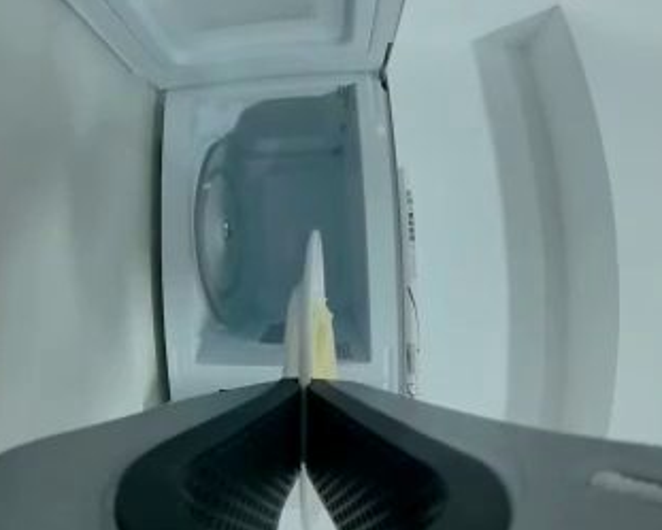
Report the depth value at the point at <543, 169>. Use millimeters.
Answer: 653 millimeters
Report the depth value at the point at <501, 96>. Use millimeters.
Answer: 647 millimeters
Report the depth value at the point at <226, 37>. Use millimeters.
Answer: 227 millimeters
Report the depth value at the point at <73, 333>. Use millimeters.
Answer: 195 millimeters
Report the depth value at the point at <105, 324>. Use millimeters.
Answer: 233 millimeters
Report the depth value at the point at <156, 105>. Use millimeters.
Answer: 298 millimeters
